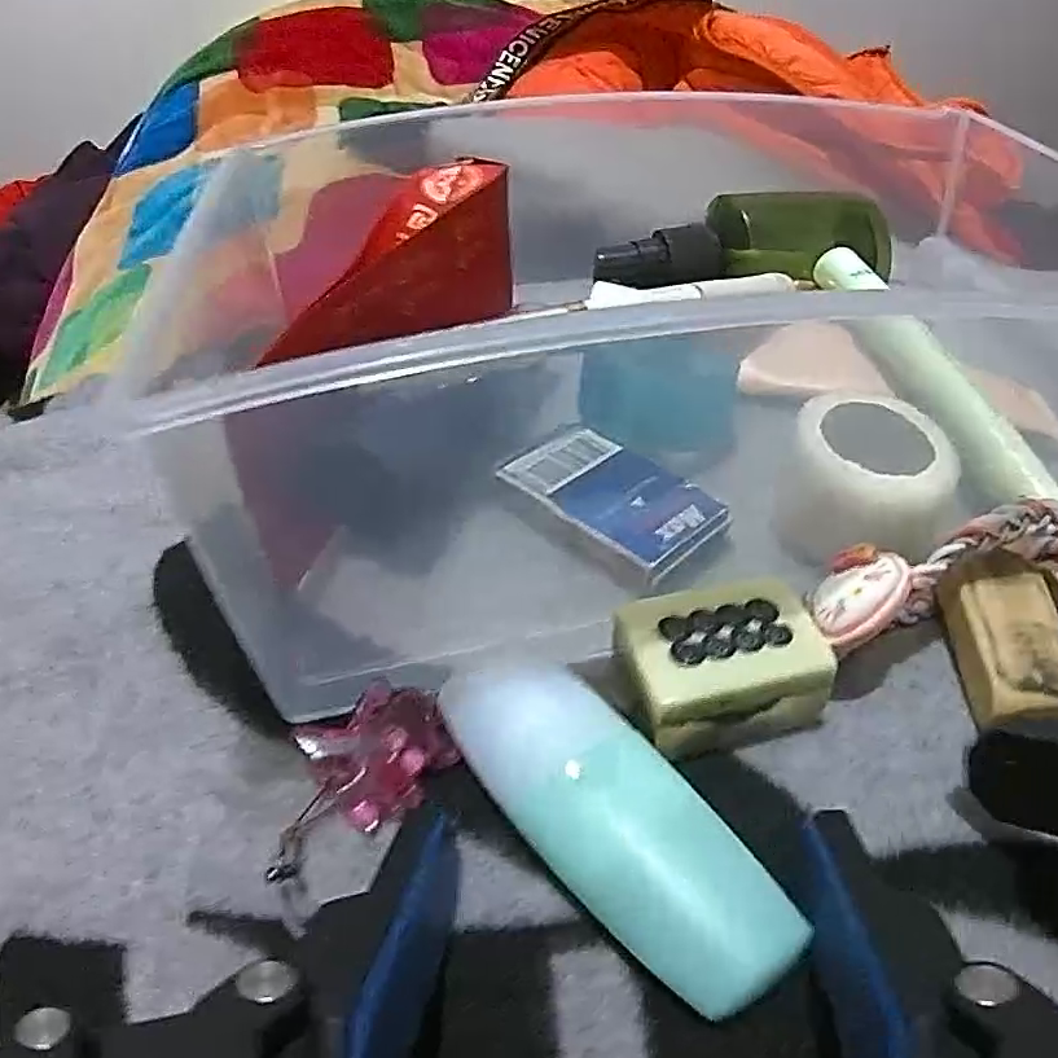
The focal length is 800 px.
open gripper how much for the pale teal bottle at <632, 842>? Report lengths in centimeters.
2.4
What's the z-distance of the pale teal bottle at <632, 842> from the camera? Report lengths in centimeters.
11.1
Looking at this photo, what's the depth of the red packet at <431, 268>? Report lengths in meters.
0.173
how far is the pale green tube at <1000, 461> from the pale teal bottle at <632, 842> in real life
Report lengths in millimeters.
99
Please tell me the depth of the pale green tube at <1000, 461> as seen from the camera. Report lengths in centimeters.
14.0
